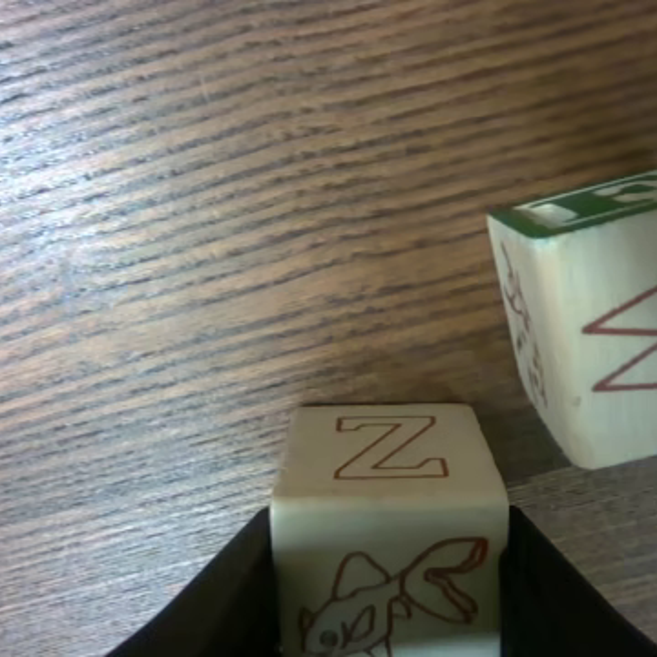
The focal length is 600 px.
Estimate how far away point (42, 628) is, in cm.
11.4
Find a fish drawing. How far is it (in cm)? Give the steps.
Location: (376, 599)
Edge pixels: (301, 613), (463, 591)
Apparent span = √((463 - 301)² + (613 - 591)²) = 163 px
Physical span ≈ 2.2 cm
Distance = focal length · physical span / apparent span = 600 · 2.2 / 163 = 8.1 cm
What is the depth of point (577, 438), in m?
0.073
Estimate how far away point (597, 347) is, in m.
0.068
